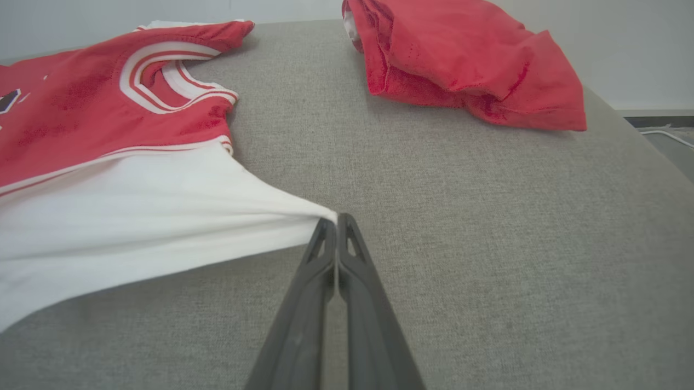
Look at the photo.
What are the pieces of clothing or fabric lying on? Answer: A grey fabric-like surface
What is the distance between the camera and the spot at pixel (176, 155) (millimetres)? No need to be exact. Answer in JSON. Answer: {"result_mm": 153}
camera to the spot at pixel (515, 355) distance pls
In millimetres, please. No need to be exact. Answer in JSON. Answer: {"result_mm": 115}
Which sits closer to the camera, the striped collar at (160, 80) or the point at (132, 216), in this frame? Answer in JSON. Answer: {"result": "point at (132, 216)"}
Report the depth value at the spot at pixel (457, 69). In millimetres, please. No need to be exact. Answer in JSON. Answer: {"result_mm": 164}
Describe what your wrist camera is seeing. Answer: Dark gripper fingers pinch the edge of a red and white garment with striped trim on a grey surface, with a crumpled red cloth lying further back.
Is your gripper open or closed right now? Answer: Closed, pinching white fabric
